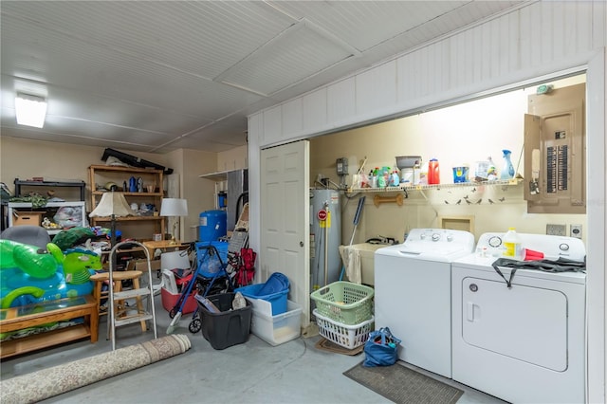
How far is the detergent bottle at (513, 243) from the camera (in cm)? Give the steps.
Edge pixels: (512, 227), (512, 258)
True span ≈ 24.2 cm
Apparent span = 258 - 227 = 31 px
Focal length ≈ 290 px
Depth = focal length × true span / apparent span = 290 × 24.2 / 31 = 226.4 cm
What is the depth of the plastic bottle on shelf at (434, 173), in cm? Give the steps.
Edge pixels: (433, 158), (433, 184)
True span ≈ 28.2 cm
Apparent span = 184 - 158 = 26 px
Depth = focal length × true span / apparent span = 290 × 28.2 / 26 = 314.5 cm
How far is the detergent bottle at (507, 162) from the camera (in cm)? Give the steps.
Edge pixels: (508, 149), (507, 179)
True span ≈ 27.0 cm
Apparent span = √((508 - 507)² + (179 - 149)²) = 30 px
Depth = focal length × true span / apparent span = 290 × 27.0 / 30 = 261.0 cm
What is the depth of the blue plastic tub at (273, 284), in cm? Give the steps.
Edge pixels: (262, 283), (290, 283)
True span ≈ 32.7 cm
Apparent span = 290 - 262 = 28 px
Depth = focal length × true span / apparent span = 290 × 32.7 / 28 = 338.7 cm
